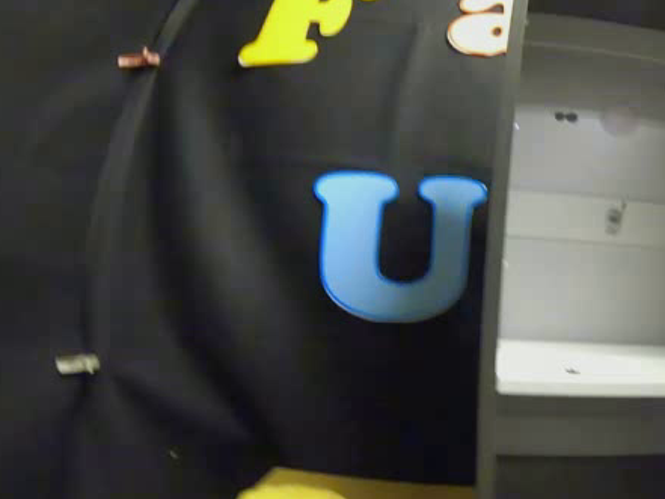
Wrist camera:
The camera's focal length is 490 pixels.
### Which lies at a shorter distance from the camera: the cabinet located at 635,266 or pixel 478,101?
cabinet located at 635,266

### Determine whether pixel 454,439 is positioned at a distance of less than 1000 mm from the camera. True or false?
true

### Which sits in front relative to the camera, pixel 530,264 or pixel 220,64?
pixel 530,264

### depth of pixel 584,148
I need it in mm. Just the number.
611

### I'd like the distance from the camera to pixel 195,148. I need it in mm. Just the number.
977

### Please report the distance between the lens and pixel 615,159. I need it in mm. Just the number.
595

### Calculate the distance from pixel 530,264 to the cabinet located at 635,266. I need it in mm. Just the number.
155

